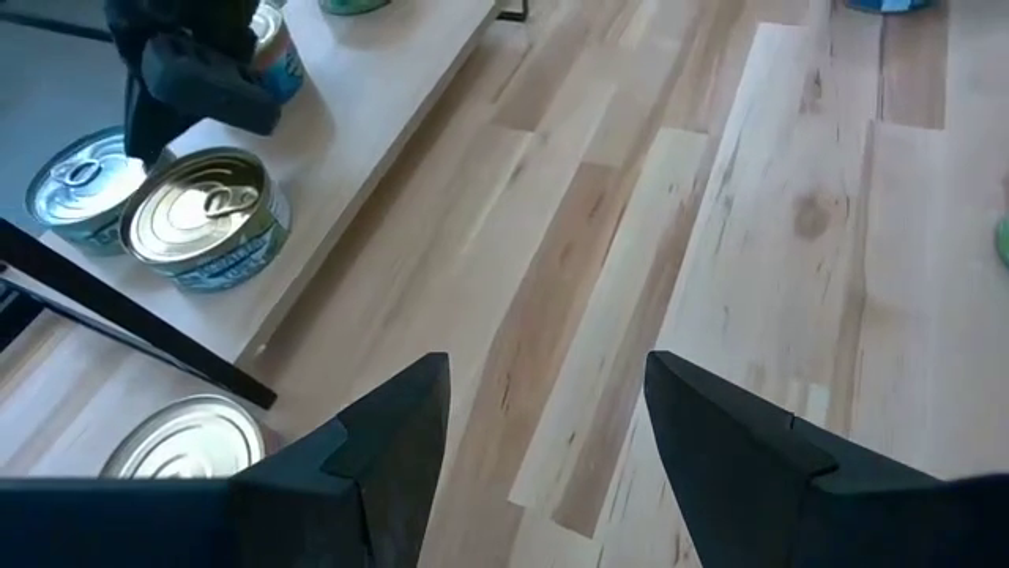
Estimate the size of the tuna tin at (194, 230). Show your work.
Physical span: about 7.7 cm
Endpoints: (145, 262), (271, 181)
Span in the image = sqrt((271 - 145)^2 + (262 - 181)^2) = 150 px
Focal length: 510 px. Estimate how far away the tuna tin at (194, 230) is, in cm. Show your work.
Depth = focal length * physical span / span in the image = 510 * 7.7 / 150 = 26.2 cm
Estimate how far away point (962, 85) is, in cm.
35.0
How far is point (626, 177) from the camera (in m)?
0.351
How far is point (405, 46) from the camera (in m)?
0.395
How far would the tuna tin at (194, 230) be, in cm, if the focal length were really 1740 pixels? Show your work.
Depth = focal length * physical span / span in the image = 1740 * 7.7 / 150 = 89.3 cm
